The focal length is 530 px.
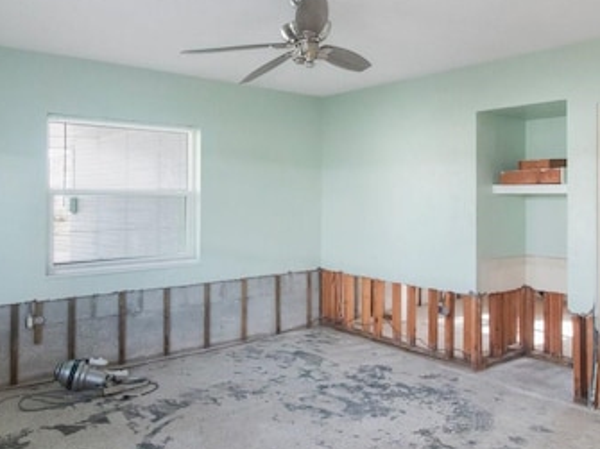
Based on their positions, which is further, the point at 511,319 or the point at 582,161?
the point at 511,319

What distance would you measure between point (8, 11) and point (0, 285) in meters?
2.04

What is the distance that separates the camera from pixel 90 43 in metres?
3.87

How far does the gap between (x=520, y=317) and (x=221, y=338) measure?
2877 millimetres

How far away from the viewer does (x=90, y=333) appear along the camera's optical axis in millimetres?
4430

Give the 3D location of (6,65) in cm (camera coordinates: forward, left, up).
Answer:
(394, 227, 123)

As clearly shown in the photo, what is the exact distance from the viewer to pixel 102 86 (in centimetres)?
442

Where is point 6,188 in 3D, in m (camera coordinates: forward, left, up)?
(4.01, 2.27, 0.28)

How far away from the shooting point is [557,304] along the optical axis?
5.03 m

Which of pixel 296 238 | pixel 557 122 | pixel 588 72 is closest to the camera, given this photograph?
pixel 588 72

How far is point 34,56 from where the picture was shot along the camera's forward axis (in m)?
4.07

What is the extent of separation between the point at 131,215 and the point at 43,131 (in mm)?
1038

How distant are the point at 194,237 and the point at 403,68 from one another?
8.14 ft

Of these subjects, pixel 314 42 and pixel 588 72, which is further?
pixel 588 72

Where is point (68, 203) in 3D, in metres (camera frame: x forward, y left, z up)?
(4.36, 1.94, 0.18)

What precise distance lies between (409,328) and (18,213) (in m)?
3.63

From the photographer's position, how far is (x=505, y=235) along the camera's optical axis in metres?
4.97

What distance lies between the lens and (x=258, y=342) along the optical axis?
17.6ft

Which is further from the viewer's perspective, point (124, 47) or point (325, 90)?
point (325, 90)

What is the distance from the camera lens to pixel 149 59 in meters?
4.34

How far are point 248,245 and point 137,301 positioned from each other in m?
1.27

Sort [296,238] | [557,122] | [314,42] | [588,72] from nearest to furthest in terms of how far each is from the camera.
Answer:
[314,42]
[588,72]
[557,122]
[296,238]

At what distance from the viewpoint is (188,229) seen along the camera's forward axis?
5.11 metres
